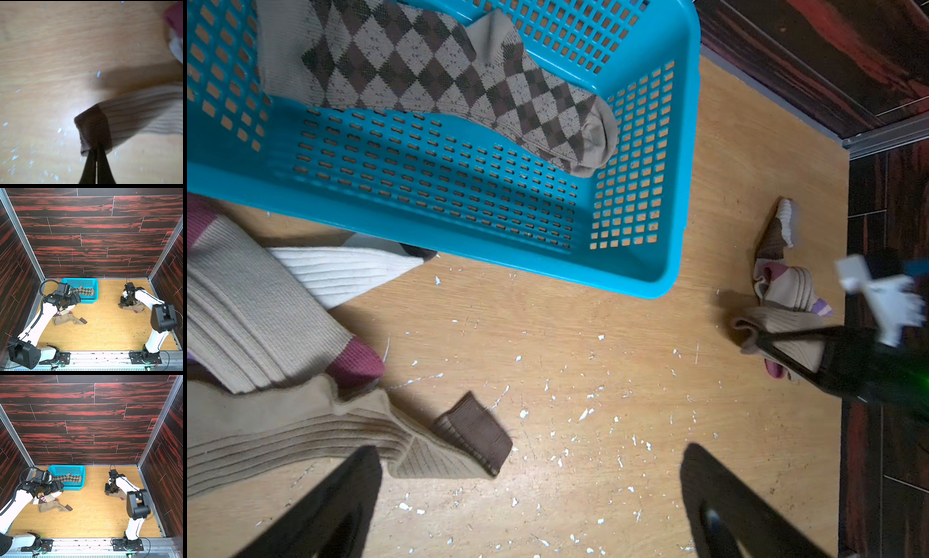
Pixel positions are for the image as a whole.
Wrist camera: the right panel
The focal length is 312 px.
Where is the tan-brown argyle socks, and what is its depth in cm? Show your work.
Pixel: (442, 83)
Edge pixels: (259, 20), (612, 112)
Apparent span = sqrt((612 - 259)^2 + (112 - 20)^2) = 365 px
True span ≈ 30.2 cm
Distance from the camera = focal length * true span / apparent span = 312 * 30.2 / 365 = 25.8 cm
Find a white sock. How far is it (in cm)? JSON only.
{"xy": [336, 269], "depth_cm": 24.3}
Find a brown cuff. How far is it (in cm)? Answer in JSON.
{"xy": [477, 434], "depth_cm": 29.6}
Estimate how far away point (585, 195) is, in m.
0.350
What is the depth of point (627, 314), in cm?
38.0
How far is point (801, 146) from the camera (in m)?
0.563
